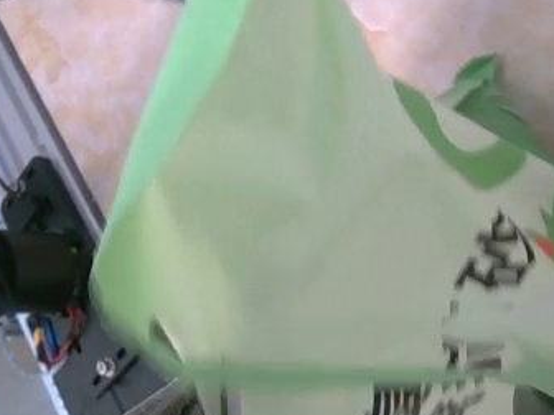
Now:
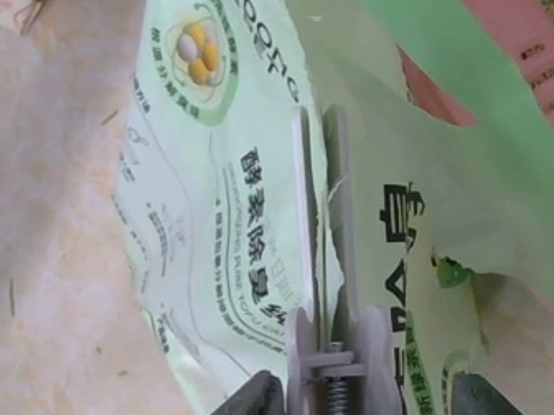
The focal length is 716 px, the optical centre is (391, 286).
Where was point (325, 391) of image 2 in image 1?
moved
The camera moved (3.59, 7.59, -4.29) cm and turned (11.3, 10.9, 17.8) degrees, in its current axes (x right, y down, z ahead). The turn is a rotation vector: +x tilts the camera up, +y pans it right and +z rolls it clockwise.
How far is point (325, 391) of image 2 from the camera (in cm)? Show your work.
Same point in image 1: it moved, so can't triangulate
Estimated depth ~ 15.3 cm
